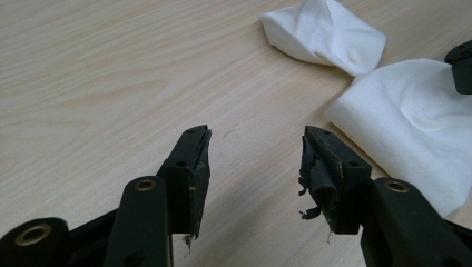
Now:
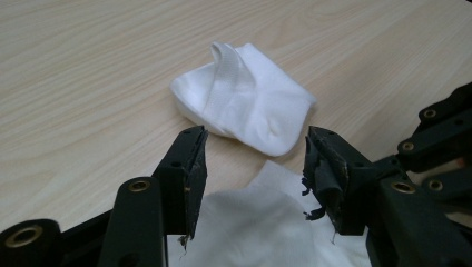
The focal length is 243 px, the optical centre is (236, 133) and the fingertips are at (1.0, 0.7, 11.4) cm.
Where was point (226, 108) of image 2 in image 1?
[314, 34]
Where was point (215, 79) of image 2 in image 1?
[301, 13]
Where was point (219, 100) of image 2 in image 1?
[307, 29]
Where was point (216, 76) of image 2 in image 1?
[302, 9]
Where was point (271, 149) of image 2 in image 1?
[354, 71]
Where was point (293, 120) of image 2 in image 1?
[371, 49]
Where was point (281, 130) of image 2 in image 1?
[359, 58]
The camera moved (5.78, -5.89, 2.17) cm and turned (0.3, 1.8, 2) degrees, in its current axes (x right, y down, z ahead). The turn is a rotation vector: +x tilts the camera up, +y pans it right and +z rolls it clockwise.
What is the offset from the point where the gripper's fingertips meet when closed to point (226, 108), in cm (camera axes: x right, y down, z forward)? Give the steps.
Same point in image 1: (314, 34)
Lens distortion: small
Without the rotation = (314, 34) rotated by (-0.3, -1.8, -2) degrees = (302, 34)
Shift in x = 302 − 226 = 76 px
Pixels from centre = 302 − 236 = 66 px
Depth = (focal length × move right − pixels from centre × move ahead) / shift = (243 × 5.78 − 66 × 2.17) / 76 = (1404.54 − 143.22) / 76 = 1261.32 / 76 = 16.6 cm
Right of the camera = (x − centre x) × depth / focal length = (226 − 236) × 16.6 / 243 = -0.7 cm
Down from the camera = (y − centre y) × depth / focal length = (108 − 133) × 16.6 / 243 = -1.7 cm
Offset = (right, down, depth) − fingertips = (-0.7, -1.7, 16.6) − (1.0, 0.7, 11.4) = (-1.7, -2.4, 5.2) cm
If I closed now, would that point be between the fingertips? no
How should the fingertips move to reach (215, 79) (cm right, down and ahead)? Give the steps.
Same point in image 1: (301, 13)
Lens distortion: small
Without the rotation = (301, 13) rotated by (-0.3, -1.8, -2) degrees = (289, 13)
Shift in x = 289 − 215 = 74 px
Pixels from centre = 289 − 236 = 53 px
Depth = (focal length × move right − pixels from centre × move ahead) / shift = (243 × 5.78 − 53 × 2.17) / 74 = (1404.54 − 115.01) / 74 = 1289.53 / 74 = 17.4 cm
Right of the camera = (x − centre x) × depth / focal length = (215 − 236) × 17.4 / 243 = -1.5 cm
Down from the camera = (y − centre y) × depth / focal length = (79 − 133) × 17.4 / 243 = -3.9 cm
Offset = (right, down, depth) − fingertips = (-1.5, -3.9, 17.4) − (1.0, 0.7, 11.4) = (-2.5, -4.6, 6.0) cm
If I closed now, would that point be between the fingertips? no
